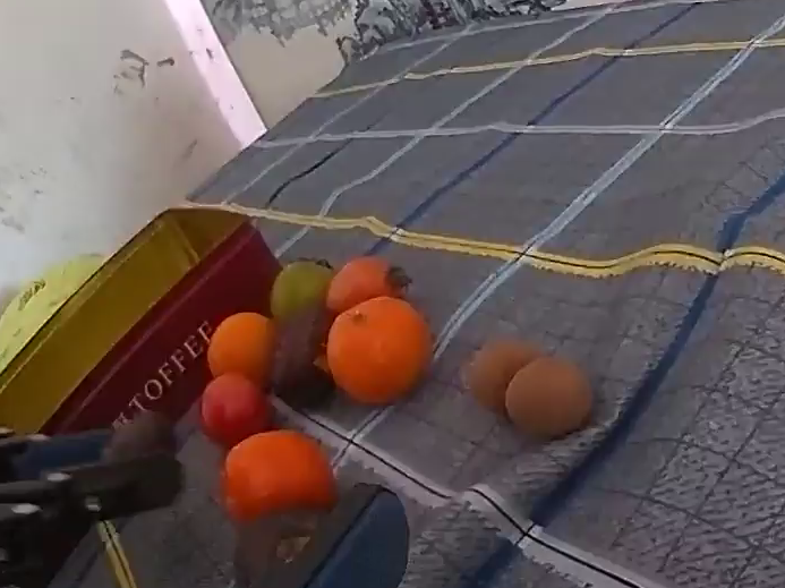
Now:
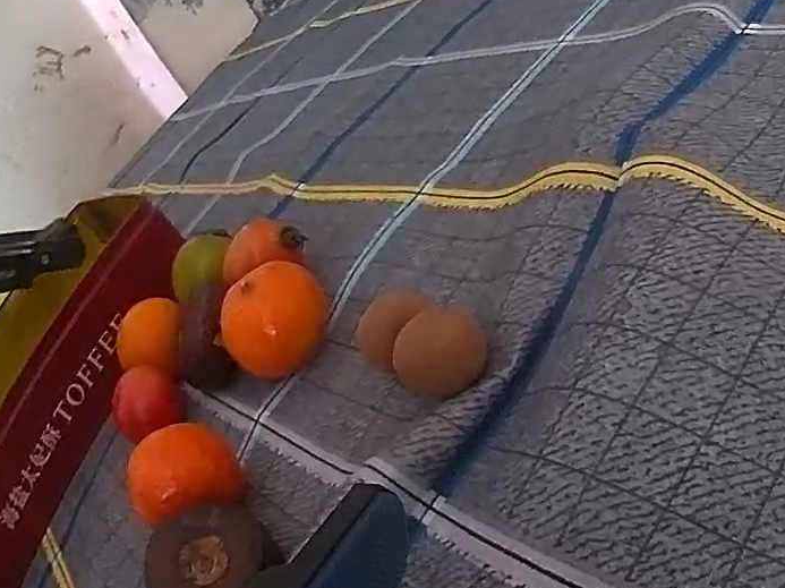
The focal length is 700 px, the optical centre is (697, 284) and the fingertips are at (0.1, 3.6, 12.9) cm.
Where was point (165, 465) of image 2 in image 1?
[266, 467]
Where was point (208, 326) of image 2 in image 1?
[312, 348]
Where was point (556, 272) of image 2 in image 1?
[659, 340]
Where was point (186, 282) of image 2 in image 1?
[287, 303]
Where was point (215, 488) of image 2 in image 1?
[313, 495]
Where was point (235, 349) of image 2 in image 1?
[339, 372]
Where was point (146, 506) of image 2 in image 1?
[240, 503]
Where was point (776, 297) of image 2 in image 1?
out of view
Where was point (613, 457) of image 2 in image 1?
[714, 500]
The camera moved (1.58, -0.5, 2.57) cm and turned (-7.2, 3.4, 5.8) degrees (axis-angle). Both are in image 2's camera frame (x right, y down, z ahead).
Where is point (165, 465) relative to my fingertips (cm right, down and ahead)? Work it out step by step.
Same point in image 1: (266, 467)
Lens distortion: too large to triangulate
Estimated depth ≈ 15.4 cm
Right of the camera ≈ -15.4 cm
Down from the camera ≈ 5.2 cm
Offset = (right, down, depth) - fingertips = (-15.4, 5.2, 15.4) - (0.1, 3.6, 12.9) = (-15.5, 1.6, 2.5) cm
Between the fingers? no
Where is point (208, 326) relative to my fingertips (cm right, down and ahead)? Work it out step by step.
Same point in image 1: (312, 348)
Lens distortion: too large to triangulate
Estimated depth ≈ 20.8 cm
Right of the camera ≈ -17.7 cm
Down from the camera ≈ 1.5 cm
Offset = (right, down, depth) - fingertips = (-17.7, 1.5, 20.8) - (0.1, 3.6, 12.9) = (-17.8, -2.1, 7.9) cm
Between the fingers? no
